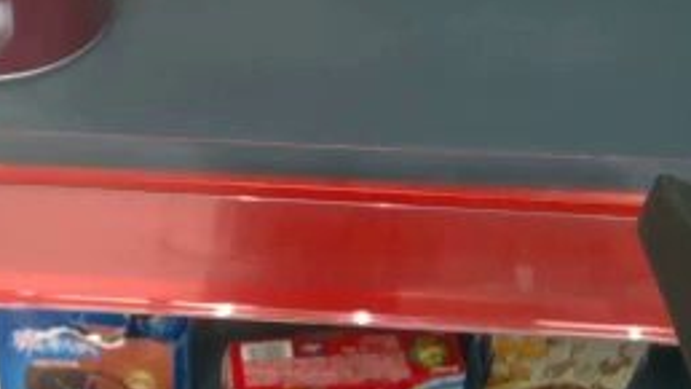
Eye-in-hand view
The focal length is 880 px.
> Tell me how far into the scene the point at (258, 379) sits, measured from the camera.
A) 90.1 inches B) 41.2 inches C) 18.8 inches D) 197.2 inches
C
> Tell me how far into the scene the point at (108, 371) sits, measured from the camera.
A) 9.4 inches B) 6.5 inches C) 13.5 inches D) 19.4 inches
D
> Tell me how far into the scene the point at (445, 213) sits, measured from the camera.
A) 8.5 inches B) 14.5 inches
A
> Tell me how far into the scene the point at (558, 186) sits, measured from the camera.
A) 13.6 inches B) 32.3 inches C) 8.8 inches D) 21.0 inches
C
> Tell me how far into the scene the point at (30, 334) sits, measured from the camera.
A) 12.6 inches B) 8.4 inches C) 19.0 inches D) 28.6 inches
C
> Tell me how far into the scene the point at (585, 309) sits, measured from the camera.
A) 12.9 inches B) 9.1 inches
B
